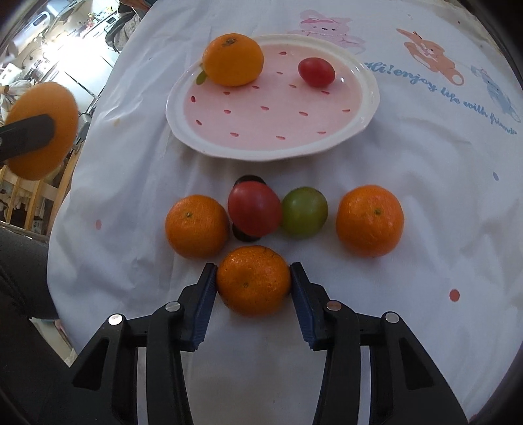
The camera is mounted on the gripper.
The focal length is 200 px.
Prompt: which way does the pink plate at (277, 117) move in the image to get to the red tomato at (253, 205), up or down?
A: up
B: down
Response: B

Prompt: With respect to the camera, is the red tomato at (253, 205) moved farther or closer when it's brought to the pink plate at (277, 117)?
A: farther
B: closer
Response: A

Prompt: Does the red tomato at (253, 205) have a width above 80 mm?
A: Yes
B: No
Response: B

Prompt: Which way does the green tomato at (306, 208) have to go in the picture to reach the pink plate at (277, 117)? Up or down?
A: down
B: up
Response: B

